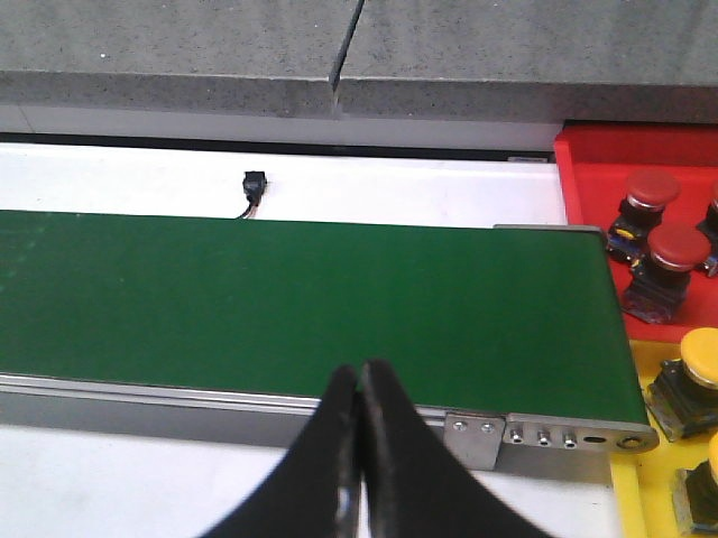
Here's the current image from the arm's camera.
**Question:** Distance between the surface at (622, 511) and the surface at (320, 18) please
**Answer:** 0.532 meters.

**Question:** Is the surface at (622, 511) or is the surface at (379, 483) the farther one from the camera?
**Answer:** The surface at (622, 511).

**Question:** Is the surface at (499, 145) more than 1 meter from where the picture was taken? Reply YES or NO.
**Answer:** NO.

